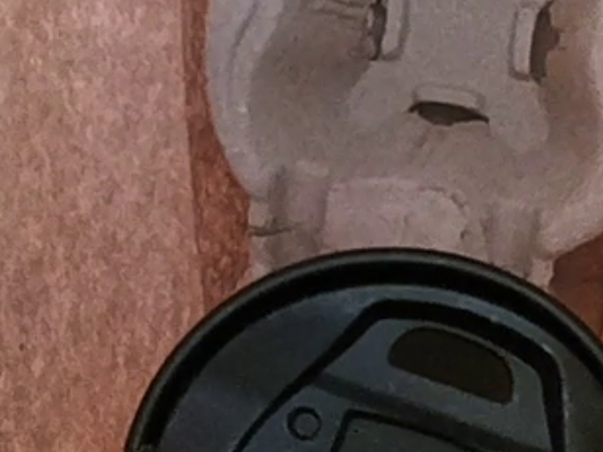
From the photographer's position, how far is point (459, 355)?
84mm

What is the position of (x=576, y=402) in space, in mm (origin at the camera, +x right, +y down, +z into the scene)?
(34, 23, 79)

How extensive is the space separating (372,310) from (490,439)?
2.3 centimetres

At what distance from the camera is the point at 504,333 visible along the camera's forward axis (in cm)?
8.4

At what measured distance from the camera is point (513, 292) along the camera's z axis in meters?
0.08

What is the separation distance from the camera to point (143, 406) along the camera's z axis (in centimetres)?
9.0

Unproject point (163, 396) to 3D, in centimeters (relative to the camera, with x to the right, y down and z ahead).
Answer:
(-1.9, 2.3, 8.9)

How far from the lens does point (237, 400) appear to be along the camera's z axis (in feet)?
0.28

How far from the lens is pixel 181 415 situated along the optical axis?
0.09 meters

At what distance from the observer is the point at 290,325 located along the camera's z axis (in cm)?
8.7

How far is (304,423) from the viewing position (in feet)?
0.28

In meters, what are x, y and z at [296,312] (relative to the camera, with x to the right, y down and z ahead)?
(-0.001, 0.011, 0.088)

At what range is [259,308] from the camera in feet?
0.29
